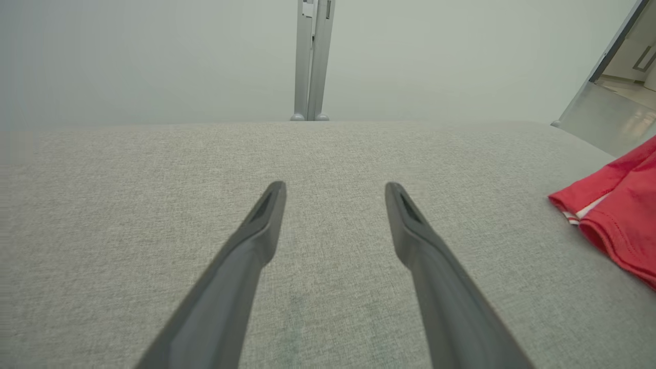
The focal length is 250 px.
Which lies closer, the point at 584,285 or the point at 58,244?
the point at 58,244

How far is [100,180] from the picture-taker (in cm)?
21.5

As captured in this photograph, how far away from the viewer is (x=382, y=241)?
0.20 m

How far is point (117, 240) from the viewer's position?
0.562ft

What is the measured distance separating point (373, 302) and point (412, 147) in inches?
8.71

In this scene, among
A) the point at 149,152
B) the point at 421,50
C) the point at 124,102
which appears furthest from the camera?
the point at 421,50

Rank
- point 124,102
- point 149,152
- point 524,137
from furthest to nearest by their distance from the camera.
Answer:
point 124,102 → point 524,137 → point 149,152

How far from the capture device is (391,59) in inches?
25.18

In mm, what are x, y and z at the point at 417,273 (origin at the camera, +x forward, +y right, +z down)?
(74, 27, 29)

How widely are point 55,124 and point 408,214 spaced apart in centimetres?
78.6

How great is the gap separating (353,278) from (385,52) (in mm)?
606

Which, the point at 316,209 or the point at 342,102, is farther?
the point at 342,102

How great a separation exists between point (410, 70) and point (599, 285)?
608 millimetres

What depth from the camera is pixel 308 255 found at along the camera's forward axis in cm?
18.1

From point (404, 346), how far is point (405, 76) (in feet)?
2.21

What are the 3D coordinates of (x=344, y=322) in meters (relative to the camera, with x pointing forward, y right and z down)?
(0.149, 0.010, 0.088)

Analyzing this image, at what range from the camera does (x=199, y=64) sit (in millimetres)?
539

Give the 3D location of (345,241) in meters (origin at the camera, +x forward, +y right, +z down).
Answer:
(0.194, 0.014, 0.051)

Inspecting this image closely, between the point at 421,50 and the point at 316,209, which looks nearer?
the point at 316,209

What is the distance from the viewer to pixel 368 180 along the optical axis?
0.846ft

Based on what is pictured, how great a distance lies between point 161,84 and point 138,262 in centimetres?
52.3

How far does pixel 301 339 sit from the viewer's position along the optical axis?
0.459 feet

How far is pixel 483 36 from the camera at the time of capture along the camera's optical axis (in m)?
0.66
